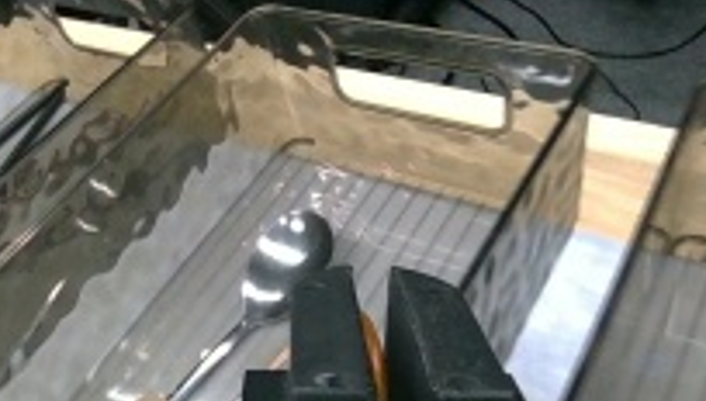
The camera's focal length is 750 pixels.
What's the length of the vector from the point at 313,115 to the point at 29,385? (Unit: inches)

I'd say 7.1 in.

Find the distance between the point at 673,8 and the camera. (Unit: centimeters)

It's about 155.4 cm away.

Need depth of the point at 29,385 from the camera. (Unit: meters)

Roughly 0.273 m.

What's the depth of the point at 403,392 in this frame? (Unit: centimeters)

It's 8.9 cm away.

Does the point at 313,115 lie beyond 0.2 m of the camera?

yes

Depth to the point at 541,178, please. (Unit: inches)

9.8 in from the camera.

